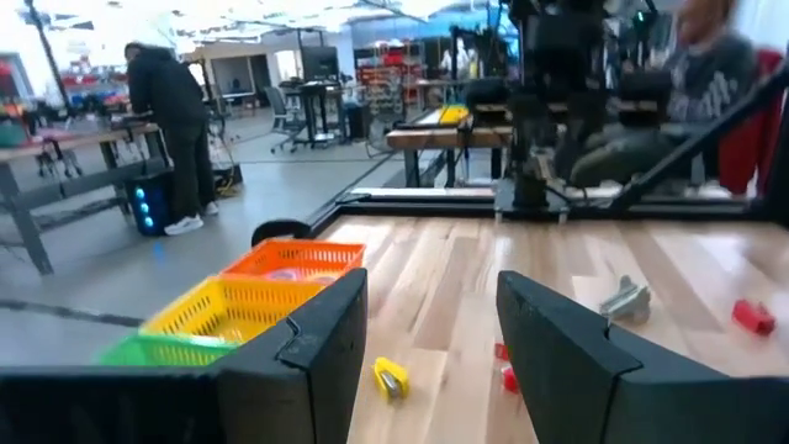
Q: so is the green basket @ x=152, y=350 left of the tool tip or what
Yes or no?
A: Yes
Q: How much up-down offset separates the green basket @ x=152, y=350 from the TCP's approach line in the tool frame? In inches, please. Answer in a sentence.
A: To bring the jaws onto the green basket @ x=152, y=350 vertically in the wrist view, the gripper should travel 6.9 in down.
Q: Compute the depth of the green basket @ x=152, y=350 in camera coordinates. In inches, please. Answer in a sentence.
A: The camera depth at the green basket @ x=152, y=350 is 14.3 in.
